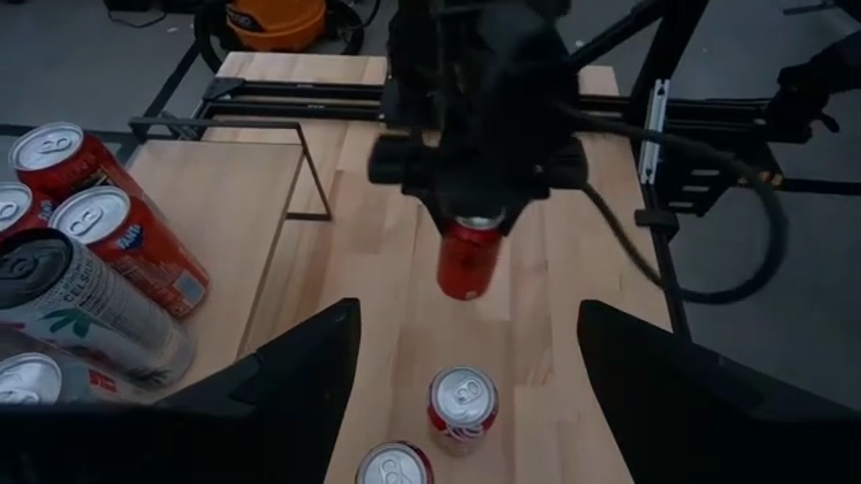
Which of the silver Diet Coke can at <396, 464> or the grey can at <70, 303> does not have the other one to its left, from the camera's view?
the grey can
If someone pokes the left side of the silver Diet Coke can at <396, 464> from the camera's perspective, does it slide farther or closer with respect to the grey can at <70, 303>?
farther
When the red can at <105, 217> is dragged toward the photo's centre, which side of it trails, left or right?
left
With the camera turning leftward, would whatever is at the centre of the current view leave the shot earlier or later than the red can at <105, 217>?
earlier
